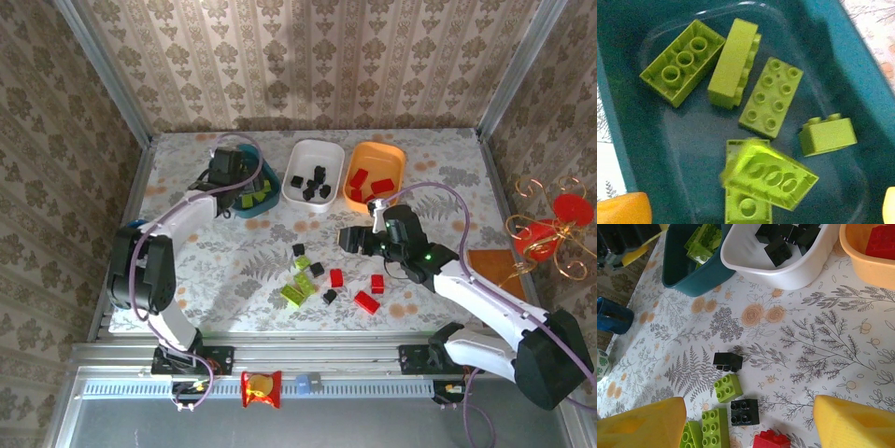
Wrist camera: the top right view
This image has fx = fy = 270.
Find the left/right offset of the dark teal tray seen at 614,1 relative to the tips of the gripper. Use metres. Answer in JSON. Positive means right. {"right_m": -0.100}
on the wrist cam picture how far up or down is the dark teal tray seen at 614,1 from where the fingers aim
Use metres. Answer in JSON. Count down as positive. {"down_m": -0.056}
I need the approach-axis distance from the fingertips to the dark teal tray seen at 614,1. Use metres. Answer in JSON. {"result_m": 0.120}
